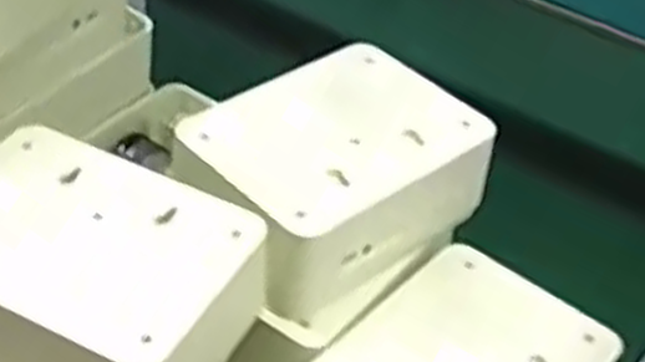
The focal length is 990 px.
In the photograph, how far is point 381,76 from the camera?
534 mm

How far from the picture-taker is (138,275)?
41.4 cm

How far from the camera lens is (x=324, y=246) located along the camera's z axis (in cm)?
45.8

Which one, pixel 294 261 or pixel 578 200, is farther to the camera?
pixel 578 200

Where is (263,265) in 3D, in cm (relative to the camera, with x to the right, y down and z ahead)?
(-2.7, 3.8, 44.4)

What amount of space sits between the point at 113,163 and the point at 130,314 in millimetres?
94

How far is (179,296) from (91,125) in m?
0.22

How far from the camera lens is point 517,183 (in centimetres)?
78.2

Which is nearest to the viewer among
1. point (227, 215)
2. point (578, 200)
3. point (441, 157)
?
point (227, 215)

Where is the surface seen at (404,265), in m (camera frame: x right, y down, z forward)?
(0.042, 0.043, 0.510)

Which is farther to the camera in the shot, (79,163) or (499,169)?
(499,169)

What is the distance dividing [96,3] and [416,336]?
0.25 meters

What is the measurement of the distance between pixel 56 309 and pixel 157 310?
1.61 inches

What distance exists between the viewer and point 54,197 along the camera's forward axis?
440 millimetres

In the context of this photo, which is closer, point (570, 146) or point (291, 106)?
point (291, 106)

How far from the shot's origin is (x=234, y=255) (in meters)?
0.42

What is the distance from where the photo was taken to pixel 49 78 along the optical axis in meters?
0.54

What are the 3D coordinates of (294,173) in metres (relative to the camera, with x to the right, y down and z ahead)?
(-0.013, -0.004, 0.470)

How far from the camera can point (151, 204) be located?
17.43 inches

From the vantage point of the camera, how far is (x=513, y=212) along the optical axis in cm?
77.7

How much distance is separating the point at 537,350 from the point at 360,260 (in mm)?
93

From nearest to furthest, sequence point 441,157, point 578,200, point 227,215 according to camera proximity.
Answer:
point 227,215
point 441,157
point 578,200

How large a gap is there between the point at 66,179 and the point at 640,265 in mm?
464
